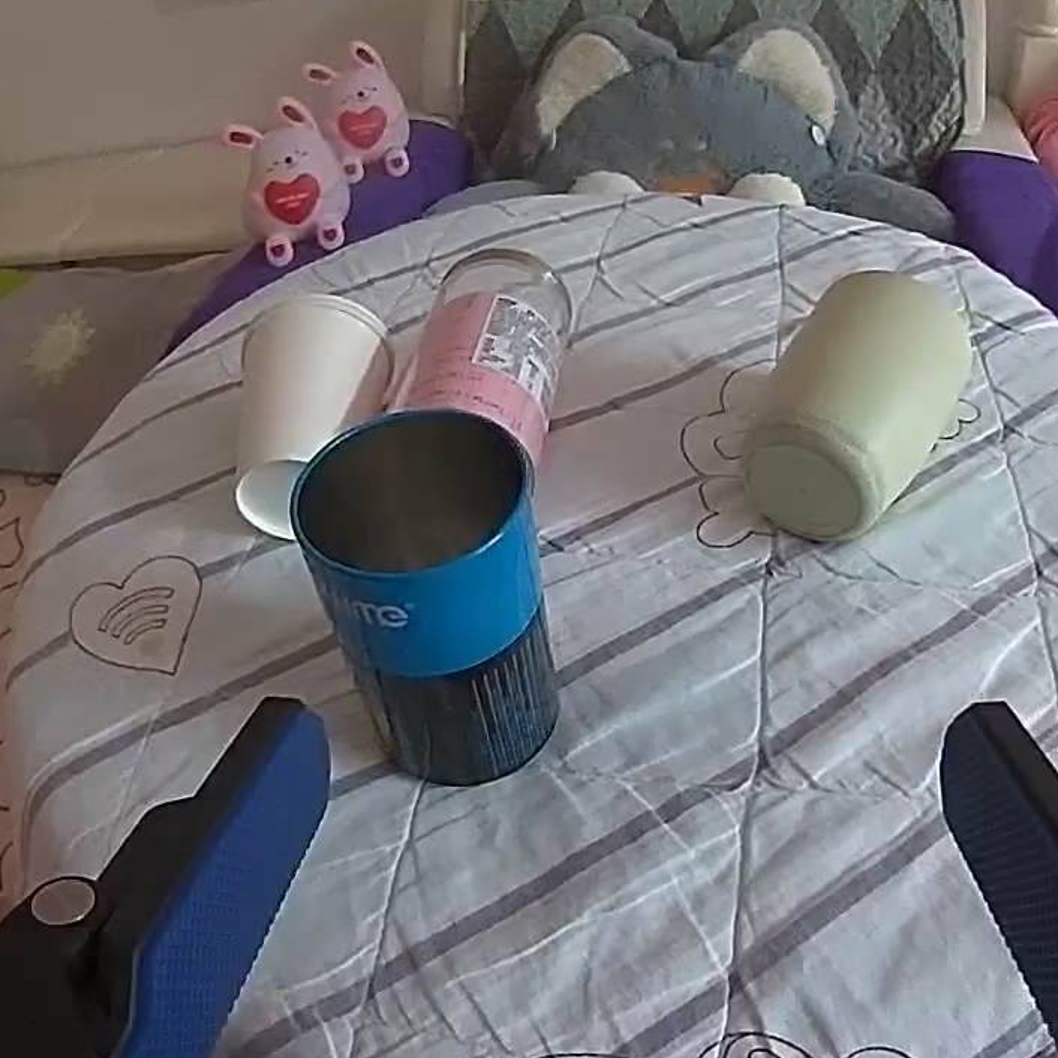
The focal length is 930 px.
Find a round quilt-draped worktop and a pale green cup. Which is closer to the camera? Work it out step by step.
Round quilt-draped worktop: pixel (799, 796), depth: about 27.9 cm
Pale green cup: pixel (859, 406), depth: about 34.1 cm
Compare the depths: 27.9 < 34.1
Answer: round quilt-draped worktop
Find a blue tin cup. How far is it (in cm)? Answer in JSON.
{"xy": [432, 594], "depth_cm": 22.6}
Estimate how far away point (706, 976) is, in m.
0.236
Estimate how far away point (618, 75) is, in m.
1.040
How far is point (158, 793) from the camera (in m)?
0.281
